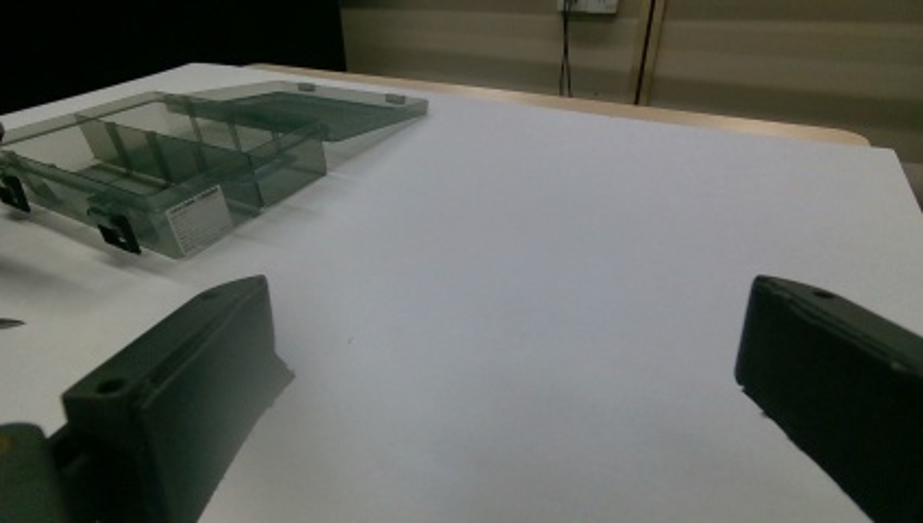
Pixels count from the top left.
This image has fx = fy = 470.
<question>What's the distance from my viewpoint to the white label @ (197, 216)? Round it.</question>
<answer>26 centimetres.</answer>
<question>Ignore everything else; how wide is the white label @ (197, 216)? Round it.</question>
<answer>3 centimetres.</answer>
